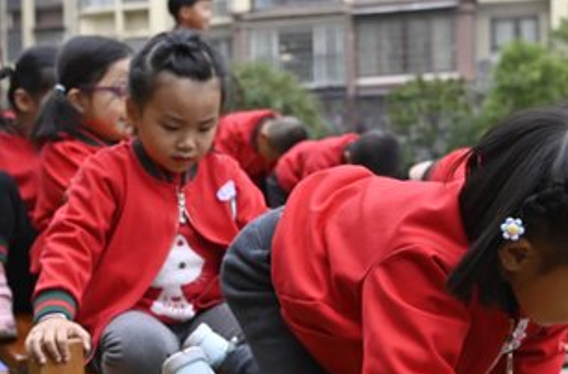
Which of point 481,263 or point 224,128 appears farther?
point 224,128

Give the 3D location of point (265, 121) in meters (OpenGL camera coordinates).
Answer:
(-0.08, 0.28, -4.88)

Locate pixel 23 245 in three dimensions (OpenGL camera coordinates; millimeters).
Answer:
(-691, -155, -2986)

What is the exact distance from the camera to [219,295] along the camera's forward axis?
2.41m

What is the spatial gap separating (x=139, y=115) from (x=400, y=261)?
102 centimetres

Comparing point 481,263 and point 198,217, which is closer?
point 481,263

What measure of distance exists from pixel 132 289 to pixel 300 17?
22.7m

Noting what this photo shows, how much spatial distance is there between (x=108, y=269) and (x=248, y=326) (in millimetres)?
568

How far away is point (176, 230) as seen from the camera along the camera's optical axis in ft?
7.71

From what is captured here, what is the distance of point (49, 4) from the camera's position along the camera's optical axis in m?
27.8

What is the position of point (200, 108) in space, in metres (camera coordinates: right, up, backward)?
(-0.16, 0.16, -2.25)

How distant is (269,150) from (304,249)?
317 centimetres

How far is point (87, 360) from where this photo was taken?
210 centimetres

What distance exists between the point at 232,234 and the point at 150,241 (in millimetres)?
215

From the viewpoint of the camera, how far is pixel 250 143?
4869 mm

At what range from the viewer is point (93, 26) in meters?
26.4

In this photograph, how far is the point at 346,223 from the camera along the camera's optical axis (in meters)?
1.59

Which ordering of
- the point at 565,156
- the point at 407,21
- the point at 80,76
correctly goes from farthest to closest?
the point at 407,21, the point at 80,76, the point at 565,156

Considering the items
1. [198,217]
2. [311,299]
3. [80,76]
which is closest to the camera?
[311,299]

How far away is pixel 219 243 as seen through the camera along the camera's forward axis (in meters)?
2.40

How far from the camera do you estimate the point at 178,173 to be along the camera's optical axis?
2.38 m

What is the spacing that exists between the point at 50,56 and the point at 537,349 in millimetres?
1907

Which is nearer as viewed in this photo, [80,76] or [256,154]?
[80,76]
